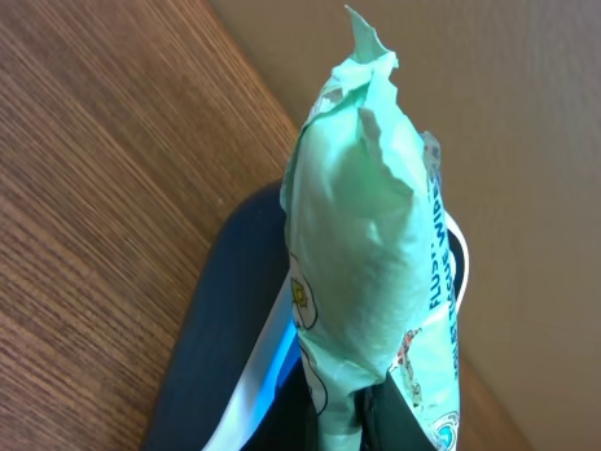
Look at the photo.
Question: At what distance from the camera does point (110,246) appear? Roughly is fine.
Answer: Roughly 16 centimetres.

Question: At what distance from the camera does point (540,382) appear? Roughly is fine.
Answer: Roughly 33 centimetres.

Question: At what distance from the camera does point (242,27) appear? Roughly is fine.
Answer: Roughly 23 centimetres.

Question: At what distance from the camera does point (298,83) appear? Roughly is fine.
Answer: Roughly 24 centimetres.

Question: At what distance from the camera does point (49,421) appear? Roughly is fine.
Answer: Roughly 14 centimetres.

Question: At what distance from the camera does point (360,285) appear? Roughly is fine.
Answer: Roughly 6 centimetres.

